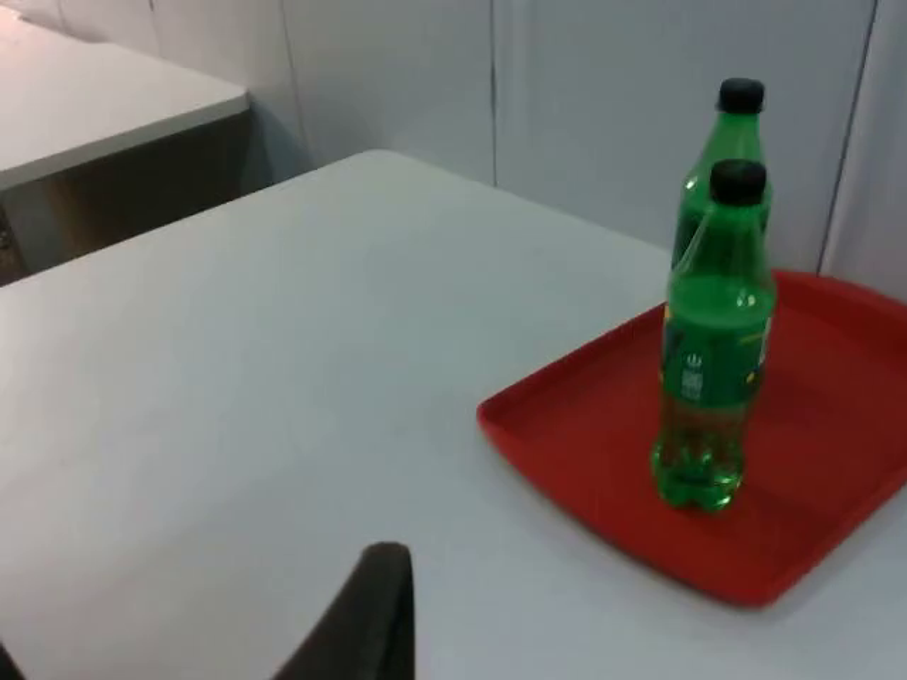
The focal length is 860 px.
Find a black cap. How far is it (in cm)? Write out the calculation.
Pixel: (739, 180)
Edge pixels: (738, 160), (738, 206)
Apparent span = 206 - 160 = 46 px
Actual span: about 2.6 cm
Depth = focal length * actual span / apparent span = 860 * 2.6 / 46 = 48.6 cm
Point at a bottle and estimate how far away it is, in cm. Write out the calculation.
Pixel: (723, 293)
Edge pixels: (665, 325), (767, 341)
Apparent span = sqrt((767 - 665)^2 + (341 - 325)^2) = 103 px
Actual span: about 5.9 cm
Depth = focal length * actual span / apparent span = 860 * 5.9 / 103 = 49.3 cm
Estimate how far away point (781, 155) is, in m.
0.768
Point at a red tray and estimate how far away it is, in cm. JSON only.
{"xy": [574, 425], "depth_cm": 67.0}
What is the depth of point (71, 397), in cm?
73.4
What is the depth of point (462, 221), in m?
0.976
